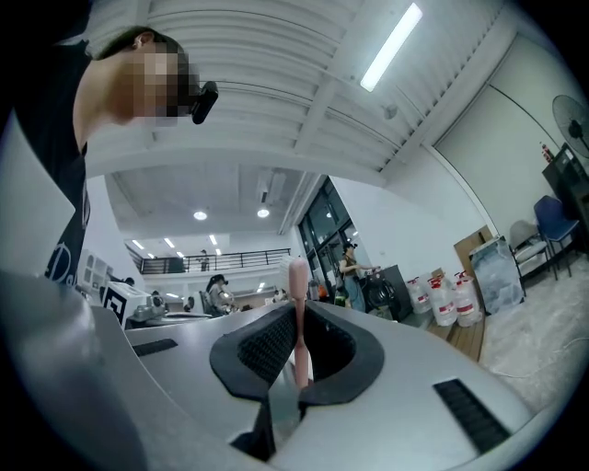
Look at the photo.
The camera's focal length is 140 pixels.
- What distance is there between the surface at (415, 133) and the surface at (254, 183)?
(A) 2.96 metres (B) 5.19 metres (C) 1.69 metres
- B
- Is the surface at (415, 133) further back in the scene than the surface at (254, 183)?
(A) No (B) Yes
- A
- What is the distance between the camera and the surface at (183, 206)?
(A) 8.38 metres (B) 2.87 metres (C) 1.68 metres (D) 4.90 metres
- D
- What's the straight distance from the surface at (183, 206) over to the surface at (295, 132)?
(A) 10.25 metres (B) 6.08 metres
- B
